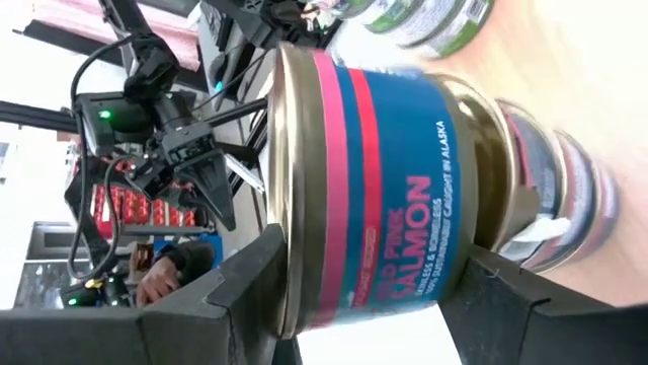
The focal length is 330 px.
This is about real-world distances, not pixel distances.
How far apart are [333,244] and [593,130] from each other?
18.4cm

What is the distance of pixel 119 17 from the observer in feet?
1.458

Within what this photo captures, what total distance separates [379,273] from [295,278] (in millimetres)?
21

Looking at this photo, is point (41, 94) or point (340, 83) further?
point (41, 94)

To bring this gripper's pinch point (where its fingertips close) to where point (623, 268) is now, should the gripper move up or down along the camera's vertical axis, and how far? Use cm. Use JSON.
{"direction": "down", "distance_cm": 2.3}

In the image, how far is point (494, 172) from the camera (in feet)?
0.321

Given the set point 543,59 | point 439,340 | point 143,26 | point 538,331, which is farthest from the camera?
point 143,26

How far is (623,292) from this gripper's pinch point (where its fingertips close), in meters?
0.151

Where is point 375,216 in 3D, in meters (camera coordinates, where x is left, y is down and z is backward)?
(-0.011, 0.007, -0.076)

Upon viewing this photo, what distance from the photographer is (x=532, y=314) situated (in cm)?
5.8

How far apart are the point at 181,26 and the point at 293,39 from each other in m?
2.133

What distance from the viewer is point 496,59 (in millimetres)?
232

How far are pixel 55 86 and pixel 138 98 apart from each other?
3.628 metres

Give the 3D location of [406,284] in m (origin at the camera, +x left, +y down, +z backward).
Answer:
(-0.020, 0.026, -0.085)

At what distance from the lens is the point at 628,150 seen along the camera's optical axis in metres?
0.168

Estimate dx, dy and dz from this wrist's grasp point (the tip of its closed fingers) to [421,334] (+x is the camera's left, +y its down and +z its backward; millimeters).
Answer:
(-108, 172, -310)

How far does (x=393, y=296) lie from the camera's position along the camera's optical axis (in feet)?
0.286

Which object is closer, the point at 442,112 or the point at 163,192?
the point at 442,112

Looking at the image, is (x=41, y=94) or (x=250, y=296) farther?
(x=41, y=94)

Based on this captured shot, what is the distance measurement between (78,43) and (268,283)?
347.5 cm

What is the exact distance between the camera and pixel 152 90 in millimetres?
431

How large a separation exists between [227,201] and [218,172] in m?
0.036

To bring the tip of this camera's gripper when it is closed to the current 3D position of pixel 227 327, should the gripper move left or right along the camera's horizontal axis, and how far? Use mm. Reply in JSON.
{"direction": "left", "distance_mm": 29}

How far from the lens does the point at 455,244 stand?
8.3 cm

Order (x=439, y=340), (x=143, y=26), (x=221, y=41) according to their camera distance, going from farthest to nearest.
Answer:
(x=221, y=41)
(x=143, y=26)
(x=439, y=340)

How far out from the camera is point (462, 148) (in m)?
0.083

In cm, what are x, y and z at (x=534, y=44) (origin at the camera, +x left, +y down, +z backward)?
(-13.3, -9.2, -21.2)
